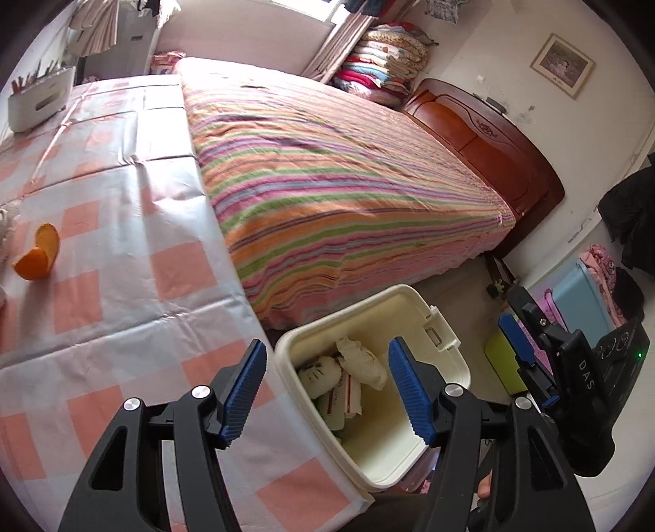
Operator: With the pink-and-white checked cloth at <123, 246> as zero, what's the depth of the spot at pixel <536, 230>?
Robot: About 126.9 cm further away.
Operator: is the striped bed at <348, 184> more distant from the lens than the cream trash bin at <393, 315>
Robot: yes
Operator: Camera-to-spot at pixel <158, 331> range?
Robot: Close to 16.5 cm.
